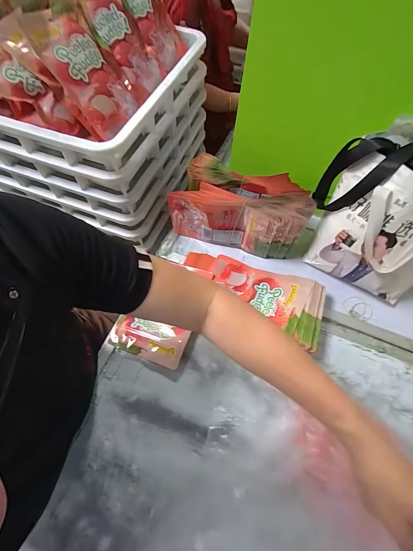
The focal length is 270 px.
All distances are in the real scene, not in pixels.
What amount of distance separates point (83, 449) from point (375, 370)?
565 millimetres

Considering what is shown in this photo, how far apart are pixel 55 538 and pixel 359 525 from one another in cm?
42.8

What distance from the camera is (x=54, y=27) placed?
44.7 centimetres

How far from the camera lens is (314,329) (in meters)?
0.53

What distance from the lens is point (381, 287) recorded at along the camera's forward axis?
1.895 ft

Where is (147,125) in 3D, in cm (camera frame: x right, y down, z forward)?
(-12.6, -31.9, 58.2)

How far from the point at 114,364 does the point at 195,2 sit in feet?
3.12

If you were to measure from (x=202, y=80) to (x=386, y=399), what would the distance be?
865 millimetres

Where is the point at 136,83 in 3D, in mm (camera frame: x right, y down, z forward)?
(-148, -398, 568)

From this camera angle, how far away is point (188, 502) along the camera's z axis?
415 millimetres

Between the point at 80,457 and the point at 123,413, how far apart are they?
0.09m

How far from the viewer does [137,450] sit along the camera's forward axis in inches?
18.11

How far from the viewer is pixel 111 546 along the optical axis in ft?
1.29

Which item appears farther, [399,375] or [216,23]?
[216,23]

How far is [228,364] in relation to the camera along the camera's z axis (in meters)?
0.54

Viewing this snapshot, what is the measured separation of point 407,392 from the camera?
0.53 m

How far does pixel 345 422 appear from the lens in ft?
0.96

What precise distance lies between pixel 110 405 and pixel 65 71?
585mm

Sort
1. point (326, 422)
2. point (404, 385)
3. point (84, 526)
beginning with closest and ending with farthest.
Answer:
point (326, 422) → point (84, 526) → point (404, 385)

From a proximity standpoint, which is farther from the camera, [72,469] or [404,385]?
[404,385]

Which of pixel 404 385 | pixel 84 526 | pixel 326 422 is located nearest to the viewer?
pixel 326 422

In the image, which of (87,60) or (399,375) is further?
(399,375)

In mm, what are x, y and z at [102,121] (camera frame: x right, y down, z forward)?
(-193, -283, 500)
